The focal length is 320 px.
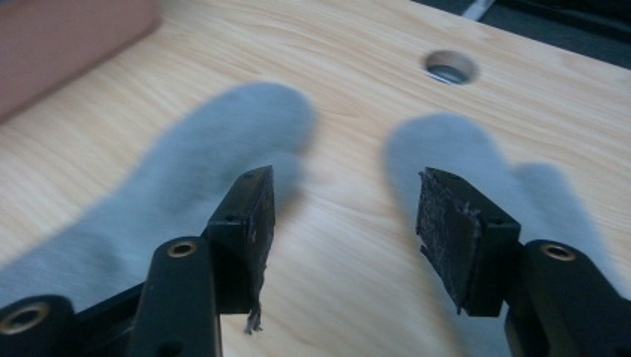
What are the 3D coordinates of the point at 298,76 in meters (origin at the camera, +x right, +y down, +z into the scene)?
(-0.015, -0.091, 0.291)

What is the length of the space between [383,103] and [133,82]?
222 mm

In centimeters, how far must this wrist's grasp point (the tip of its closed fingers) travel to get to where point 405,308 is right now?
10.8

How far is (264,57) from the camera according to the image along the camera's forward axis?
307 millimetres

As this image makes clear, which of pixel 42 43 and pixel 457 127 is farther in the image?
pixel 42 43

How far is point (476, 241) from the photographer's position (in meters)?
0.072

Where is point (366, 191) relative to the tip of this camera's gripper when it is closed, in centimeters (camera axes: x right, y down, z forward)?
(2.7, 0.3, 11.3)

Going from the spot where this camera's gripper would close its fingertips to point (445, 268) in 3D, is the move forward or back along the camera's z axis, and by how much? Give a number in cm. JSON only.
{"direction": "back", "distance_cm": 2.6}

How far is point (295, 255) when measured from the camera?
201 millimetres

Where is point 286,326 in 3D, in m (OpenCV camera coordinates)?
(-0.016, 0.082, 0.179)

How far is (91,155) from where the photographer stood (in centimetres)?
24.4

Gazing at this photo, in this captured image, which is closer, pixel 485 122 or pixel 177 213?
pixel 177 213

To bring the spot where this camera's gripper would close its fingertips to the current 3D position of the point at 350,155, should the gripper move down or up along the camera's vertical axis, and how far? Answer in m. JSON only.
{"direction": "up", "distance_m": 0.023}

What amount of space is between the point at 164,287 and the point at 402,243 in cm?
17.1

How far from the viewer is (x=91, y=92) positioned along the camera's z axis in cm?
28.0

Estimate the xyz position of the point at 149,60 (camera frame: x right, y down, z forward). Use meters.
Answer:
(-0.157, -0.112, 0.304)

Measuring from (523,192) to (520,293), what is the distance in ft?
0.500

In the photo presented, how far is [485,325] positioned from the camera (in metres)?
0.169

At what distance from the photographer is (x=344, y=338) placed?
17.5 centimetres

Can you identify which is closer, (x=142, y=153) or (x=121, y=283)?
(x=121, y=283)

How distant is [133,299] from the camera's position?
6.5cm

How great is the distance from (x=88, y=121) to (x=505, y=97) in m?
0.350

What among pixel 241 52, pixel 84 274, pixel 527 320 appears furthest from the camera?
pixel 241 52

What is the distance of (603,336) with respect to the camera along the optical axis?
0.154 feet

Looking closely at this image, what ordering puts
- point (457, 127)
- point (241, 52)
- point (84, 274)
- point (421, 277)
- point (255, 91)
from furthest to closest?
point (241, 52)
point (255, 91)
point (457, 127)
point (421, 277)
point (84, 274)

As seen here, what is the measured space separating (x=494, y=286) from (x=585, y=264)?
0.018m

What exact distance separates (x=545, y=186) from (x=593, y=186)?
62 millimetres
